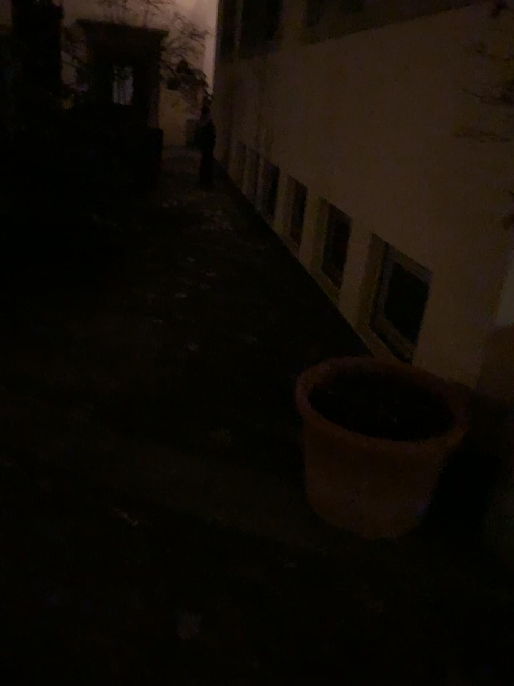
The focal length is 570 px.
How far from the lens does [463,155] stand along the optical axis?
223 centimetres

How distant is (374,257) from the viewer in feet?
11.0

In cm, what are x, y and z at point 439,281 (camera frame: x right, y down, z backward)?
(77, -23, -240)

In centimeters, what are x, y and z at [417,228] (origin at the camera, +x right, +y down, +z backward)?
(75, -50, -263)

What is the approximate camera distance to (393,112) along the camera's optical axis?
114 inches

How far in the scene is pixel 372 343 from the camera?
328cm

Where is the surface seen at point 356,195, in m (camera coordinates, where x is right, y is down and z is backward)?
(0.59, -0.83, -3.37)

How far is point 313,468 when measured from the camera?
1.95 metres

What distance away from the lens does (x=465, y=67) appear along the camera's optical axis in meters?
2.20

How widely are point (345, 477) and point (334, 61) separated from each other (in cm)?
326

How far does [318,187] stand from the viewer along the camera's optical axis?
13.4 ft

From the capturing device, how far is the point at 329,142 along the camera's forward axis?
3938 millimetres

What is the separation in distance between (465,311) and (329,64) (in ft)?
8.93

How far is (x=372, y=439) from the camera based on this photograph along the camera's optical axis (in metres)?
1.75
